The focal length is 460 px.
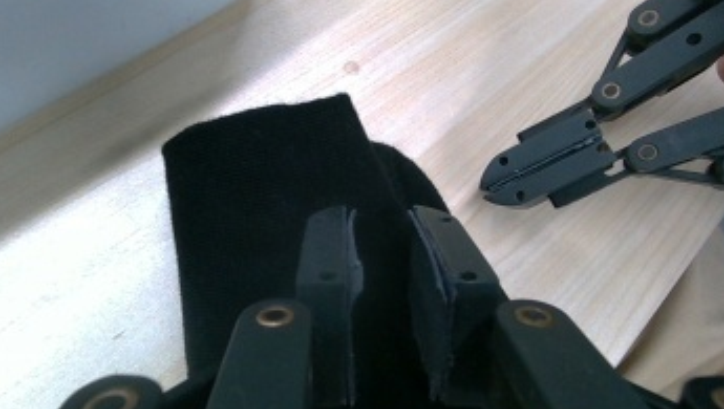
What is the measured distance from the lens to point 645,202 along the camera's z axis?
0.205 m

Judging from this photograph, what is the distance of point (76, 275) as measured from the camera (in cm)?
12.8

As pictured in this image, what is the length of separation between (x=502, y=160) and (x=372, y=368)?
0.338 ft

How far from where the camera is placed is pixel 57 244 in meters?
0.129

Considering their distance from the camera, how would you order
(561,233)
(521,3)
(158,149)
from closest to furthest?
1. (158,149)
2. (561,233)
3. (521,3)

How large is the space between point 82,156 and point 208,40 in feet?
0.192

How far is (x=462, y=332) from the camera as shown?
0.077 metres

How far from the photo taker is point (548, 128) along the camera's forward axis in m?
0.161

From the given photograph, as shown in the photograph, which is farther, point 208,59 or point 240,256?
point 208,59

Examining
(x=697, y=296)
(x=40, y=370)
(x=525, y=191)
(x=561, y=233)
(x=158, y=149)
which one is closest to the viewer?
(x=40, y=370)

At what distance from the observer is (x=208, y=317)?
0.367 ft

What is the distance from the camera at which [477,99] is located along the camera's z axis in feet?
0.624

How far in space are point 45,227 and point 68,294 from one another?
21 millimetres

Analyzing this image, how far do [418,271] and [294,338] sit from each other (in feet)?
0.116

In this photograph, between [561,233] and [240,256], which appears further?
[561,233]

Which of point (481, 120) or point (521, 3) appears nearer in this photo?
point (481, 120)

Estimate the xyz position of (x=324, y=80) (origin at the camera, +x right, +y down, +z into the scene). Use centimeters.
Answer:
(-1.4, -4.6, 17.0)

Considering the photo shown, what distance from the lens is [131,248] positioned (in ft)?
0.442

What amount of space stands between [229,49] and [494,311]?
5.23 inches

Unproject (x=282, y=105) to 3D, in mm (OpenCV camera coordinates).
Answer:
(-27, -33, 152)

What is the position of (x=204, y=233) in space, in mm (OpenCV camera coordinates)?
(-44, 8, 124)

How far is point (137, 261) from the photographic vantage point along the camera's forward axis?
0.134m

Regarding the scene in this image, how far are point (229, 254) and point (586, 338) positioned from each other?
0.286 feet
